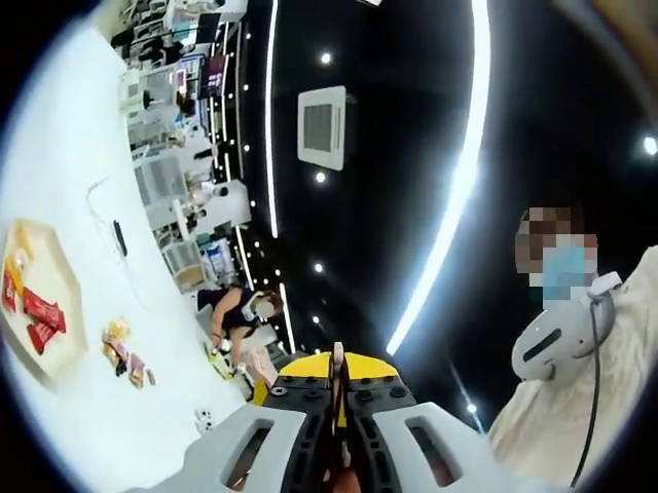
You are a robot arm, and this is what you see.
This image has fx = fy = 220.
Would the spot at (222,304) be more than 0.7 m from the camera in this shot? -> yes
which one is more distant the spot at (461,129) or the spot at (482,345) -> spot at (482,345)
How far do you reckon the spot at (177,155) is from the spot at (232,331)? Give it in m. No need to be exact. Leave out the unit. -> 1.5
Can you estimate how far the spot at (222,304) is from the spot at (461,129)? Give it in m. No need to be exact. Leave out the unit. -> 2.3
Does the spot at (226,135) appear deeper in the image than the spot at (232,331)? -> yes
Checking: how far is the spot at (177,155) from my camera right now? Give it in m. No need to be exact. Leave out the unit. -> 1.3
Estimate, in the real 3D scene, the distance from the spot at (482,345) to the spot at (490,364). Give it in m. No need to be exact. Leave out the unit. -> 0.3
